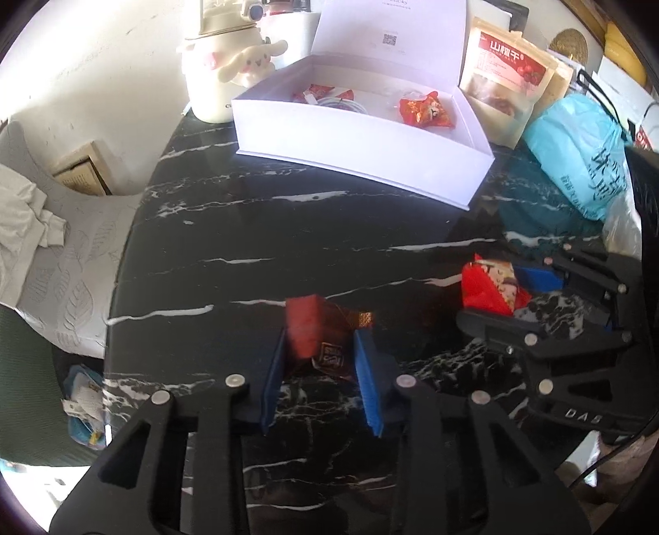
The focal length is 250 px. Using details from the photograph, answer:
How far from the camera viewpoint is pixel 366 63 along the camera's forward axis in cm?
26.9

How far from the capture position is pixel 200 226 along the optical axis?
0.17 meters

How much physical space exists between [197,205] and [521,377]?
0.27 m

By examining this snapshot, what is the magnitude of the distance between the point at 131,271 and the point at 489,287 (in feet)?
0.76

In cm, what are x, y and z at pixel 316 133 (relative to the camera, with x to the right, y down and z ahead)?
(-0.4, -10.1, 17.8)

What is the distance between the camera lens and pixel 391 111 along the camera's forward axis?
0.893 ft

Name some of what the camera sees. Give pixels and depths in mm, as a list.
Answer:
- dark red snack packet [319, 329]: 100 mm
- white box [363, 152]: 181 mm

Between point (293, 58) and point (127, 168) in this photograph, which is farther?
point (127, 168)

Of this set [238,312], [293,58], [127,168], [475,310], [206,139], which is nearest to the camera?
[475,310]

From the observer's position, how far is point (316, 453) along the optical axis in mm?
100

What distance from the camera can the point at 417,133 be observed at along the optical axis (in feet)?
0.50

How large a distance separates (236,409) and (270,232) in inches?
4.78

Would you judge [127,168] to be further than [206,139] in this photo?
Yes

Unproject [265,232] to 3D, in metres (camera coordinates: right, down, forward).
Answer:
(-0.038, -0.022, 0.167)

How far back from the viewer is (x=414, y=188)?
0.634 ft

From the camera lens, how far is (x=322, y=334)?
10.0 centimetres

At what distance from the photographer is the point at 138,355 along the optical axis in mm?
117
